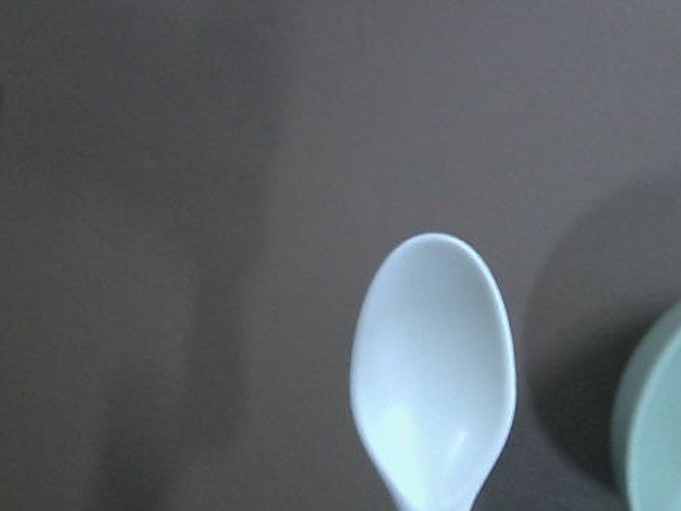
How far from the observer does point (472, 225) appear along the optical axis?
0.932 ft

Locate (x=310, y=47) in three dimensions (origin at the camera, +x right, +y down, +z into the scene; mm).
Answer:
(-11, -79, 275)

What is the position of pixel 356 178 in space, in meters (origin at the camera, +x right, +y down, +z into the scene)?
(0.006, -0.030, 0.280)

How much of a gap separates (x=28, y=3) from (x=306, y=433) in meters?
0.191

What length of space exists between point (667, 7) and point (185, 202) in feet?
0.672

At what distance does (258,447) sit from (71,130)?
139 millimetres

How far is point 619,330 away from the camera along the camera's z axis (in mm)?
291

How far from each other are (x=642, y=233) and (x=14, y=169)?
0.243m

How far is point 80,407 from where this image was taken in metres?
0.281

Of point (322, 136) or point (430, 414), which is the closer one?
point (430, 414)

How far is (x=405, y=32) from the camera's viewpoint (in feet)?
0.907

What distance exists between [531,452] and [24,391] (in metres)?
0.198

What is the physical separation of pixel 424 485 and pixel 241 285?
0.150 metres

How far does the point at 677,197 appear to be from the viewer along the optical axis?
28.8 cm

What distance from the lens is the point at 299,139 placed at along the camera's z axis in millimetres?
278

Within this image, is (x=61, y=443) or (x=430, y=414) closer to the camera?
(x=430, y=414)

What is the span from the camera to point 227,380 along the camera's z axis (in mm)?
283

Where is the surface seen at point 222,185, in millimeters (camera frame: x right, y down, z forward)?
(-44, -27, 278)

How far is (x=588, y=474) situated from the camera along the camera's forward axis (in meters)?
0.295

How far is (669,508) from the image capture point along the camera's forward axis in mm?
281
